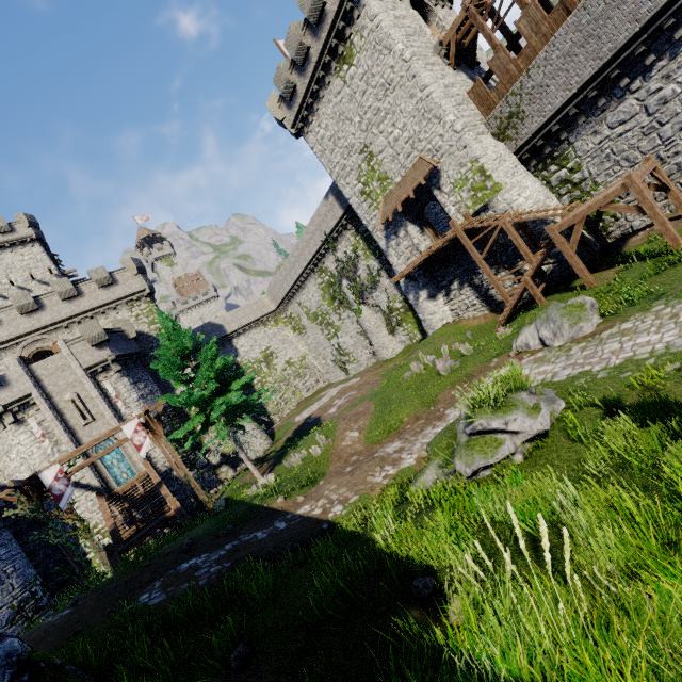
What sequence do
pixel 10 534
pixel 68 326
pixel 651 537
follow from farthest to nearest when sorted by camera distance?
pixel 68 326 → pixel 10 534 → pixel 651 537

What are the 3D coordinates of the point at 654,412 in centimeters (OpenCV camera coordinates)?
(564, 129, 613)

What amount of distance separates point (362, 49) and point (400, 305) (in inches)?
746

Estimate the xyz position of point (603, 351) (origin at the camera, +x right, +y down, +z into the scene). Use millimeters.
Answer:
(7505, 289, 9742)

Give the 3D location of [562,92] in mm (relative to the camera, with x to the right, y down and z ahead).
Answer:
(10608, -11937, 16359)

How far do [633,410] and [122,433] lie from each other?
3005 centimetres

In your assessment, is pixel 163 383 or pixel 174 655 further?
pixel 163 383

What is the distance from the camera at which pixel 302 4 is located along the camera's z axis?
2089 centimetres

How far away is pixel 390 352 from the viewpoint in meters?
34.9

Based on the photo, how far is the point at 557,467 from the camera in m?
6.67

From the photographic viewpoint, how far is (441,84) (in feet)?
63.6

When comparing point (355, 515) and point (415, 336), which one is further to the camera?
point (415, 336)

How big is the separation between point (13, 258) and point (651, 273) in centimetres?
5595

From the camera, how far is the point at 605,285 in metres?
13.7

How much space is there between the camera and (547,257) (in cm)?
1856

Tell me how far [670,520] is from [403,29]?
83.2 feet

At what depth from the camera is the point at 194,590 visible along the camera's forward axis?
27.2 ft

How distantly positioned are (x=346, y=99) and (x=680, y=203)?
63.5 ft

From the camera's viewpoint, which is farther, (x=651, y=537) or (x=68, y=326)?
(x=68, y=326)

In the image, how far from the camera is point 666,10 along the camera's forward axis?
12.7 metres

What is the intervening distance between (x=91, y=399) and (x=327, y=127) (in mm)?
27185

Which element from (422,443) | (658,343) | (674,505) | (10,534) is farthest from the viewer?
(10,534)

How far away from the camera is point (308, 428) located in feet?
94.5
